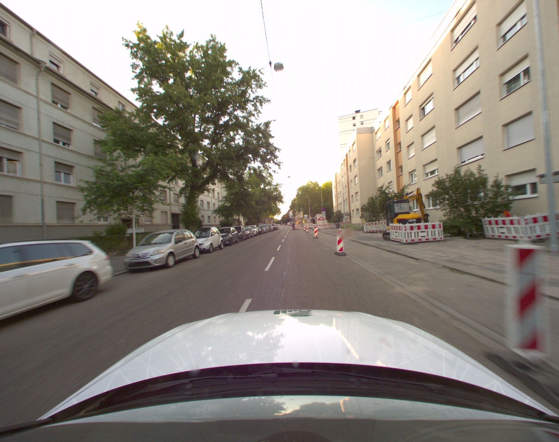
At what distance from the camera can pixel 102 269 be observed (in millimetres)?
5964

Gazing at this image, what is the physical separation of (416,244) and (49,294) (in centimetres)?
1355

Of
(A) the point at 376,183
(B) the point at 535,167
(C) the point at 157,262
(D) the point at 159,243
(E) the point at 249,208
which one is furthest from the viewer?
(E) the point at 249,208

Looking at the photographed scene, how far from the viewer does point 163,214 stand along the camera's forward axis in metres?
33.2

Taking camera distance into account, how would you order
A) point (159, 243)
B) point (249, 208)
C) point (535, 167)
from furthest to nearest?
point (249, 208) > point (535, 167) > point (159, 243)

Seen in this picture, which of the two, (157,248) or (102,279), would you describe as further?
(157,248)

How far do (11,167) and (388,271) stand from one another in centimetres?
2373

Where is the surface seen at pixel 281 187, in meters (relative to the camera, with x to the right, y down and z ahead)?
(0.81, -9.84, 68.08)

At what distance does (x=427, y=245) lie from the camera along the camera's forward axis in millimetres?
11036

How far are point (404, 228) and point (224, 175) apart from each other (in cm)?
1917

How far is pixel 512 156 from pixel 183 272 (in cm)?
1683

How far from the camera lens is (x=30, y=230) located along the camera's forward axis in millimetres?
16584

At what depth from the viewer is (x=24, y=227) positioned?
16175 millimetres

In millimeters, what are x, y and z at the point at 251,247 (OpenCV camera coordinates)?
(-1849, 1733, 15560)

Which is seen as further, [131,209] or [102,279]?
[131,209]

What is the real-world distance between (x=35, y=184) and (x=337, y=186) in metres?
56.5

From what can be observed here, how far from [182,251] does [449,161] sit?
63.4 ft

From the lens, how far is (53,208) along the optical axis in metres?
18.2

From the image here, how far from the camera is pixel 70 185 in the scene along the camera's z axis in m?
19.9

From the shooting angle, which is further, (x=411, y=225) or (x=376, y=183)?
(x=376, y=183)

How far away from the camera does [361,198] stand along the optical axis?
35928 mm

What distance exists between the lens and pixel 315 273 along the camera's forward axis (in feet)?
23.0

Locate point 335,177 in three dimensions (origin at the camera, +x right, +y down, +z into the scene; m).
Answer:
(16.63, -12.74, 67.90)
